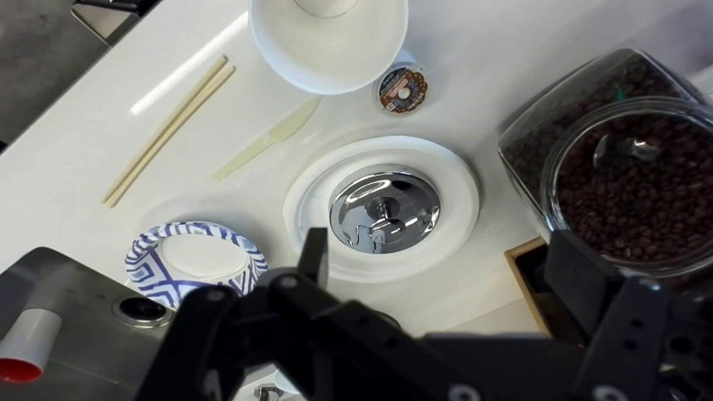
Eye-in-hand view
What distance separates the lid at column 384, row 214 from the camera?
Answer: 48cm
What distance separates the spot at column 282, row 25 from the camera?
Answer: 29cm
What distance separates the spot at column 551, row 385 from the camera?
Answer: 8cm
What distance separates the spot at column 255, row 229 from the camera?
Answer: 48cm
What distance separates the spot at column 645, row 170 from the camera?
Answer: 32cm
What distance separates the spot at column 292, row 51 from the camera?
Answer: 27cm
